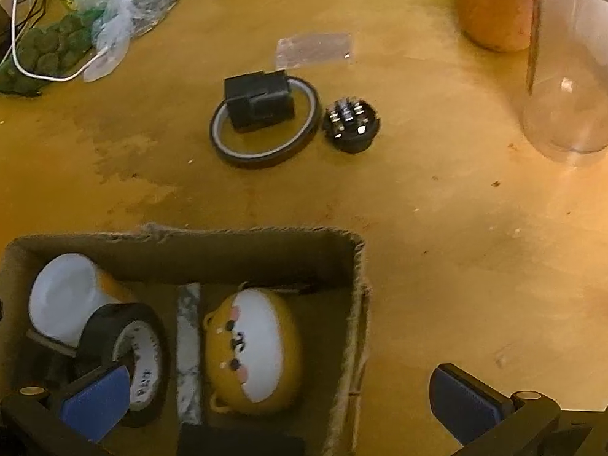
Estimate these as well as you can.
Q: For the yellow dog-face toy at pixel (253, 352), the stationary target, which direction must the round black bit holder at pixel (350, 123) be moved horizontally in the image?
[1] left
[2] right
A: 1
Q: To bring the round black bit holder at pixel (350, 123) to the black tape roll at pixel (131, 352), is the motion to the right or to the left in the image?
[1] right
[2] left
A: 2
Q: Compared to the white cup at pixel (62, 295), which way vertically is the round black bit holder at pixel (350, 123) in the image, down or up?
[1] up
[2] down
A: 1
Q: To reach the white cup at pixel (62, 295), does the yellow dog-face toy at pixel (253, 352) need to go left or right, judging by the image?
[1] right
[2] left
A: 2
Q: Imagine sliding the orange fruit at pixel (497, 4) to where the black tape roll at pixel (131, 352) is: how far left/right, up/down and forward/back does it go, by the camera's axes?
[1] right: 25.3 cm, then up: 24.8 cm, then back: 2.1 cm
[2] right: 25.3 cm, then down: 24.8 cm, then back: 2.1 cm
[3] left: 25.3 cm, then down: 24.8 cm, then back: 2.1 cm
[4] left: 25.3 cm, then up: 24.8 cm, then back: 2.1 cm
A: 3
Q: To get the round black bit holder at pixel (350, 123) onto the yellow dog-face toy at pixel (253, 352), is the required image direction down or up?
[1] down
[2] up
A: 1
